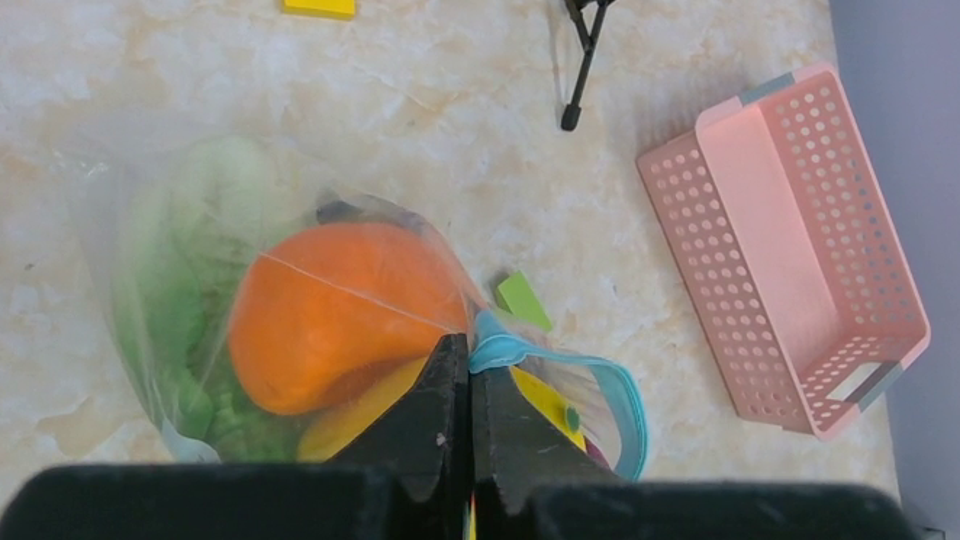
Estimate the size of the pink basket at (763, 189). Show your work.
True size ≈ 29.7 cm
Edges: (728, 100), (857, 416)
Apparent size = sqrt((857 - 728)^2 + (416 - 100)^2) = 341 px
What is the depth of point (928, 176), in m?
0.709
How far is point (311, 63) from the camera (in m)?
0.443
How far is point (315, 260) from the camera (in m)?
0.213
